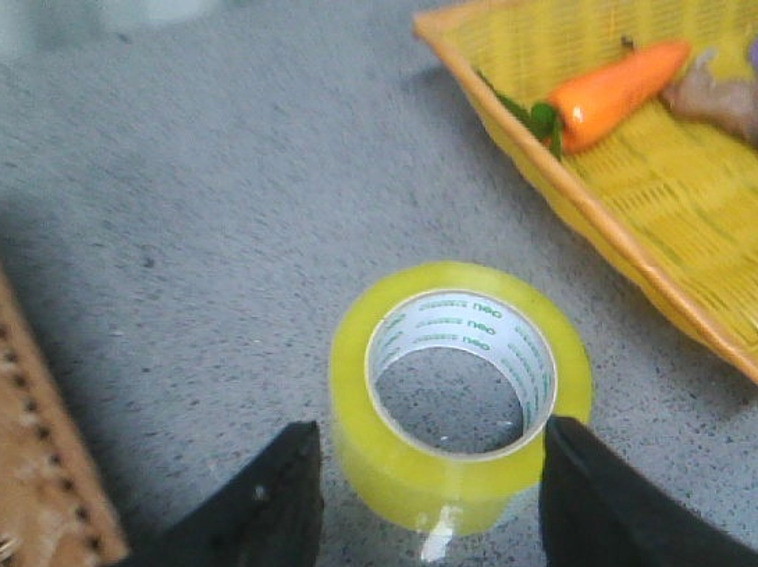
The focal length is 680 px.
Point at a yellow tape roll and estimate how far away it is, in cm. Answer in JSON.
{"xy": [474, 309], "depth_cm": 32.4}
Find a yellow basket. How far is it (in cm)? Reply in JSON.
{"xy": [682, 207], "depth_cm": 41.6}
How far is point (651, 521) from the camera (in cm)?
7.9
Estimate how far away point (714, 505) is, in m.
0.322
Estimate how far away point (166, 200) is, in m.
0.377
